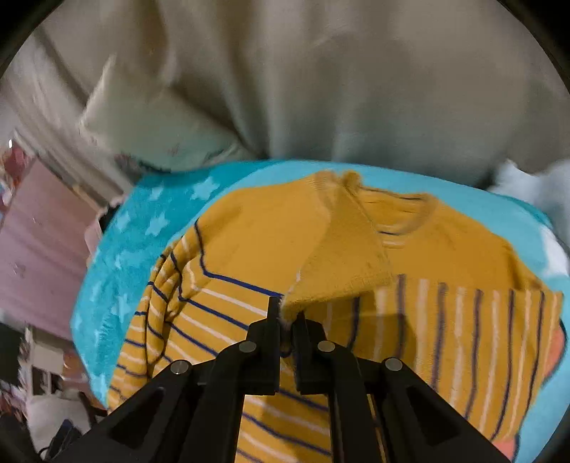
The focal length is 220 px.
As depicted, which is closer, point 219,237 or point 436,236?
point 436,236

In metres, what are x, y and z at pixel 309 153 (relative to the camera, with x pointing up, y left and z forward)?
(0.150, -0.045, 0.333)

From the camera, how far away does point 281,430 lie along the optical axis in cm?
13.9

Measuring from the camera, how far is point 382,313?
0.166m

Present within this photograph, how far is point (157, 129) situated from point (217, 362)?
0.324 metres

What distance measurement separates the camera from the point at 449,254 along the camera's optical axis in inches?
6.41

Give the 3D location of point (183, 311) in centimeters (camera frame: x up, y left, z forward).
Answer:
(-7.7, 11.7, 23.5)

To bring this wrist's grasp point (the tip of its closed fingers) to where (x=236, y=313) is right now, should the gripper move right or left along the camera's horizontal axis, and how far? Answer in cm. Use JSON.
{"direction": "left", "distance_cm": 4.7}

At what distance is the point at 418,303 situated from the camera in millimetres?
158

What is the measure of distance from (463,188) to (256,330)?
0.900 feet

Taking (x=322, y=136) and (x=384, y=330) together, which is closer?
(x=384, y=330)

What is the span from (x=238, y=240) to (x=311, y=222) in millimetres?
86

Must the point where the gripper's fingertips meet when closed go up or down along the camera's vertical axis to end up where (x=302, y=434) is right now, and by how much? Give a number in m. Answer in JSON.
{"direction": "down", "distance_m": 0.120}

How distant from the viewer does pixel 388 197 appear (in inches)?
8.39

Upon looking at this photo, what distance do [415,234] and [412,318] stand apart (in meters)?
0.080

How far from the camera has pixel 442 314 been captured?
0.145m

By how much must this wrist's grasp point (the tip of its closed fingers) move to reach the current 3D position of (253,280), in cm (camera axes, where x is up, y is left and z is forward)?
(0.1, 3.0, 9.4)

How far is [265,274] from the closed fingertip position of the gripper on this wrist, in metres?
0.095

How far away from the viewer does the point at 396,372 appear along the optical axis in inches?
2.43

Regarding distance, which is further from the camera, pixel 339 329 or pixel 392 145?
pixel 392 145

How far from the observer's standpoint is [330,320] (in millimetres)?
176

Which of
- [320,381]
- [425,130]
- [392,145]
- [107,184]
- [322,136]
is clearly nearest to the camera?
[320,381]

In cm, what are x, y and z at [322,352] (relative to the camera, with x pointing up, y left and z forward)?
(-4.1, -1.6, 7.7)

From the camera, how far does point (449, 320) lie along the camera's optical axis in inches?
5.51

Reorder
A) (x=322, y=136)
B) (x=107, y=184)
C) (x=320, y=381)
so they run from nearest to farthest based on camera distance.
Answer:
(x=320, y=381) → (x=322, y=136) → (x=107, y=184)

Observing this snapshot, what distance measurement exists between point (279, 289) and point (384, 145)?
0.774ft

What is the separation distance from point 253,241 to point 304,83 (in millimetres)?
207
